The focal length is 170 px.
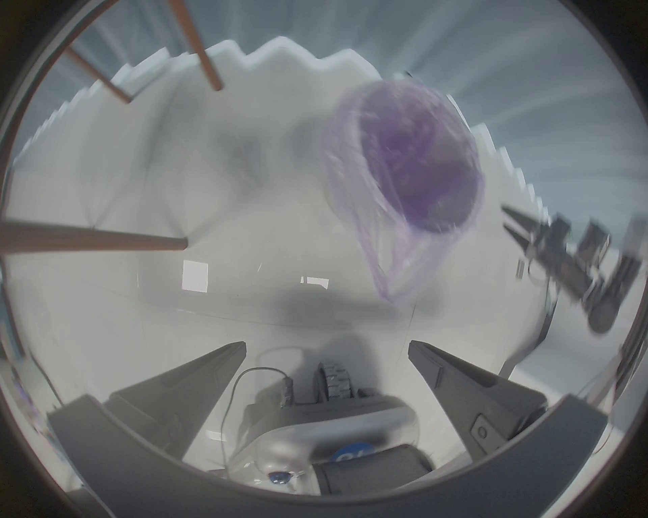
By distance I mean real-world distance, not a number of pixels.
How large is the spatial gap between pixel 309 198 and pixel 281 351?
15.36 inches

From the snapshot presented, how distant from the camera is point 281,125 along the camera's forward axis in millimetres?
347

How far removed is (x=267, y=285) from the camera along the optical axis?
1.282 ft

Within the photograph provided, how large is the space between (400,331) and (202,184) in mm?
666

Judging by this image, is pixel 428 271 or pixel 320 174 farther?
pixel 428 271

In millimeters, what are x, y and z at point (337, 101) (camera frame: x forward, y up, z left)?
(360, 419, -36)

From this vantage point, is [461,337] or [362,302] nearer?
[362,302]

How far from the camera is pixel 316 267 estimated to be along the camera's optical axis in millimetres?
408

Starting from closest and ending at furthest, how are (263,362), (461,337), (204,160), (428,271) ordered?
(204,160) → (263,362) → (428,271) → (461,337)

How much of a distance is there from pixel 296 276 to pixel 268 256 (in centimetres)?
7.9

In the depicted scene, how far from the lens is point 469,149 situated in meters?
0.202

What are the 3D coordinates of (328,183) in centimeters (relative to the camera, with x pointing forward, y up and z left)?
(39.0, 17.8, -1.2)

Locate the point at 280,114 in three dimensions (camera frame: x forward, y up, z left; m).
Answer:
(0.341, 0.353, 0.105)

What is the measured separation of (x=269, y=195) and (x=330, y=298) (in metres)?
0.283

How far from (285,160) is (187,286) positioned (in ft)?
1.250

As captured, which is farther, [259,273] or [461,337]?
[461,337]

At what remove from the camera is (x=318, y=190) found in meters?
0.388

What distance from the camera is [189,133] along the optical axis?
0.301 m

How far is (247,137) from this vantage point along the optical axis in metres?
0.336

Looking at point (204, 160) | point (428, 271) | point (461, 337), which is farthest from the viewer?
point (461, 337)

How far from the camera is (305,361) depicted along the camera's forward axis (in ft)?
1.424

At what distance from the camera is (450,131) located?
209mm

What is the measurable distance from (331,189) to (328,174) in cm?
3.6
